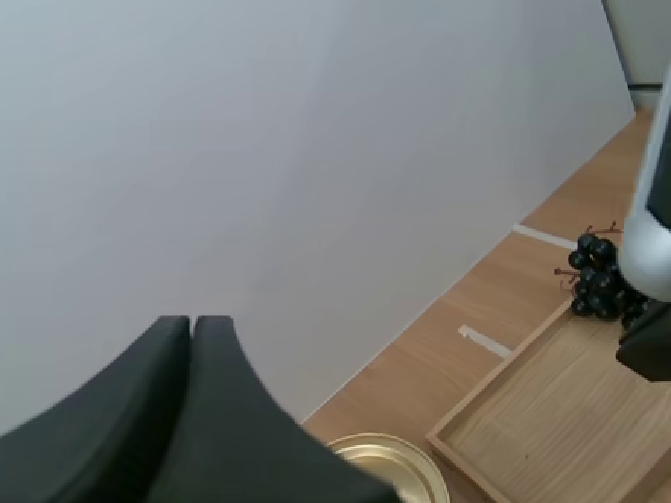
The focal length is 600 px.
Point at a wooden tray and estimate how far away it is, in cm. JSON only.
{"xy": [562, 435], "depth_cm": 51.7}
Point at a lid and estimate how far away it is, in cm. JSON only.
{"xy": [387, 458], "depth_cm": 51.6}
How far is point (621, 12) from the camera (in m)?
0.76
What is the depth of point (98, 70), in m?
0.51
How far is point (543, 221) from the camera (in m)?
0.75
